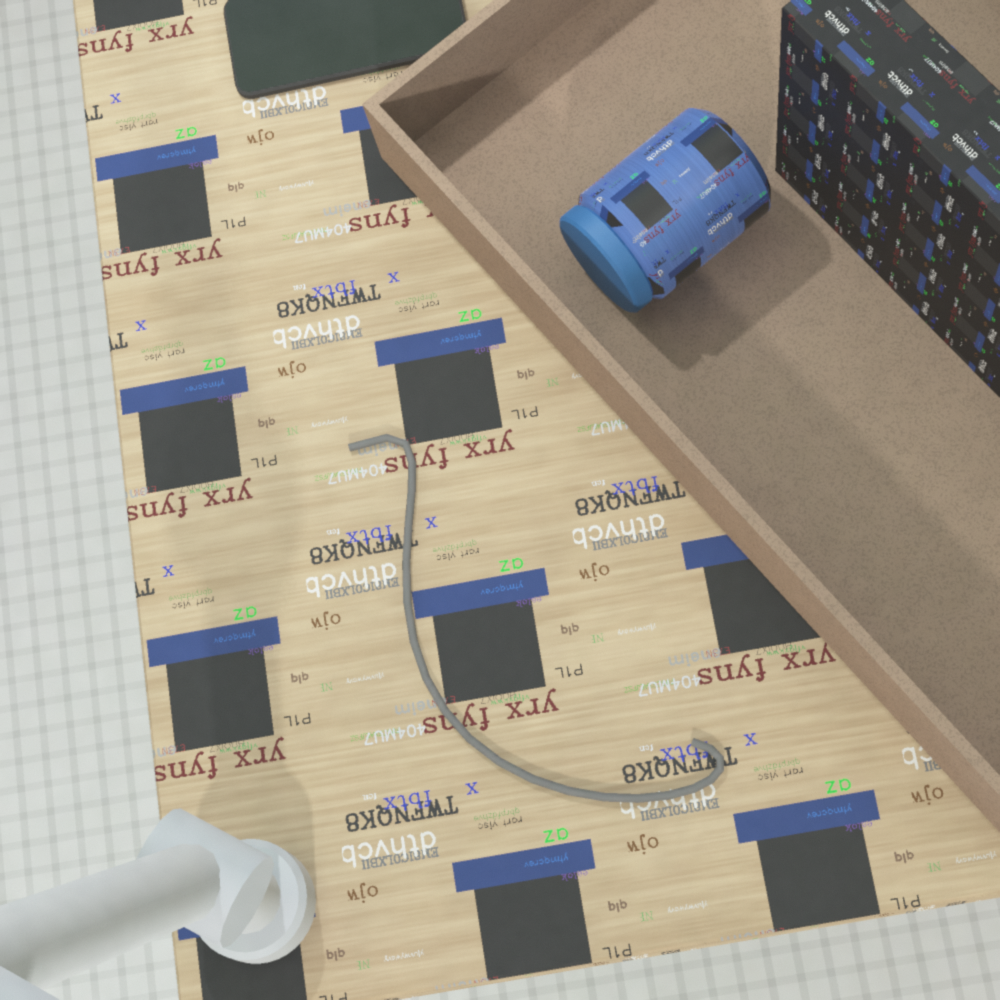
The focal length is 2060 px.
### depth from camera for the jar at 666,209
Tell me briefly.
The camera depth at the jar at 666,209 is 1.24 m.

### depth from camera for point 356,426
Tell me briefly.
The camera depth at point 356,426 is 1.31 m.

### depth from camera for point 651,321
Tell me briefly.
The camera depth at point 651,321 is 1.30 m.

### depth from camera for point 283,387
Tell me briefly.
The camera depth at point 283,387 is 1.32 m.

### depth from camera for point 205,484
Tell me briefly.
The camera depth at point 205,484 is 1.31 m.

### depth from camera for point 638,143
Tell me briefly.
The camera depth at point 638,143 is 1.34 m.

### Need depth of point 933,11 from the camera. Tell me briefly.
Measured from the camera, point 933,11 is 1.34 m away.

